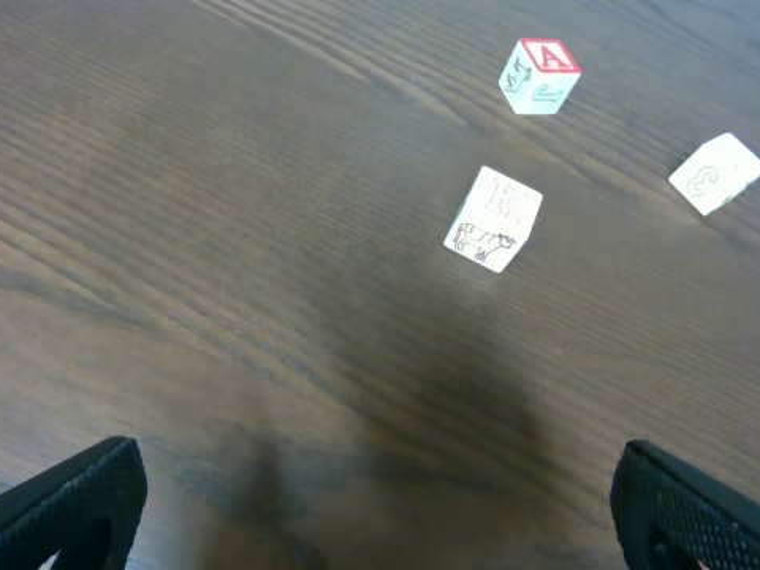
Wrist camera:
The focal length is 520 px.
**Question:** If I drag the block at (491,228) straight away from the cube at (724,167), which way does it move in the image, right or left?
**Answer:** left

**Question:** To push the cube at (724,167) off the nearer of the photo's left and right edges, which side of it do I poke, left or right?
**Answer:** left

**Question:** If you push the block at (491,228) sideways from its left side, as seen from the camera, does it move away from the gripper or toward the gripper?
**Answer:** away from the gripper

